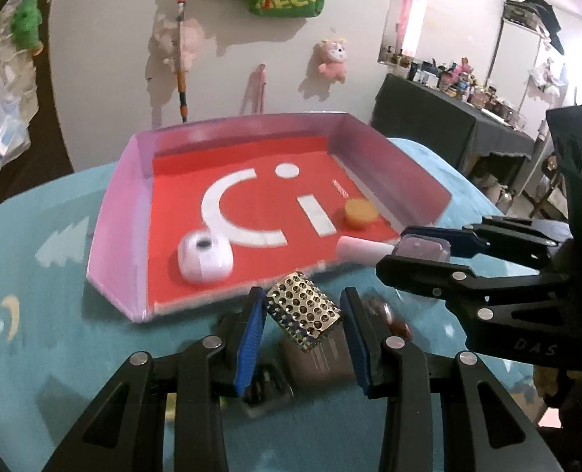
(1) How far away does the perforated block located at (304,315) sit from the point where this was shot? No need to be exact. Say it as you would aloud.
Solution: four inches
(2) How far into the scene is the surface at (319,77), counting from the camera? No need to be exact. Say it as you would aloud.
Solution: forty-five inches
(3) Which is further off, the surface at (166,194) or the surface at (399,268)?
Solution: the surface at (166,194)
